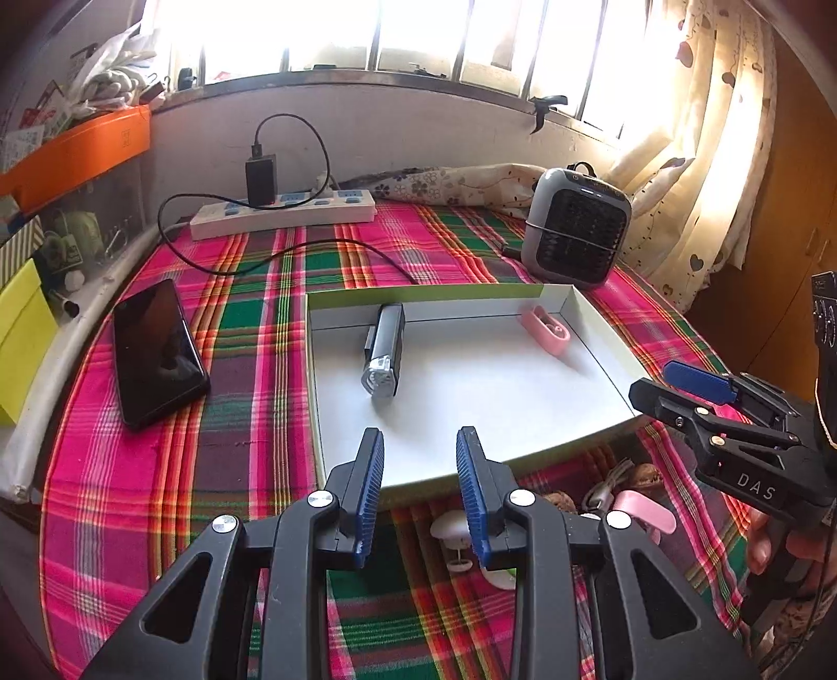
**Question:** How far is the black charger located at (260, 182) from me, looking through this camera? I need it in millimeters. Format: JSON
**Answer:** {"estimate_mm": 334}

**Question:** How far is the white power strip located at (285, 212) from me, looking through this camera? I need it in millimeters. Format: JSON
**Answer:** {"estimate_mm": 356}

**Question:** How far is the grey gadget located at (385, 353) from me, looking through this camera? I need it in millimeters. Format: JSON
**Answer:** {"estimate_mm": 193}

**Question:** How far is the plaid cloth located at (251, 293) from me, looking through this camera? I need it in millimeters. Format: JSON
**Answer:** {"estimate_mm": 264}

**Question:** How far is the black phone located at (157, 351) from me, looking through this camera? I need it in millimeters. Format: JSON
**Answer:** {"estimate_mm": 187}

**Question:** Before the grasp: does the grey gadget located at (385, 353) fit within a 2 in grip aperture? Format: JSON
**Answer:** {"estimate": true}

